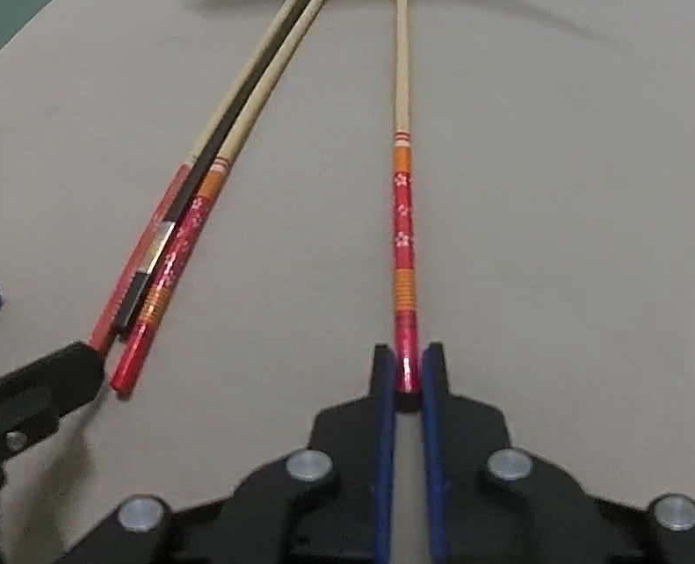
1. between the spot at pixel (x=149, y=503) and the spot at pixel (x=98, y=216) which is further from camera
That would be the spot at pixel (x=98, y=216).
2. If I'm looking through this camera, how far away is the beige table at (x=668, y=227), in cm?
Around 13.8 cm.
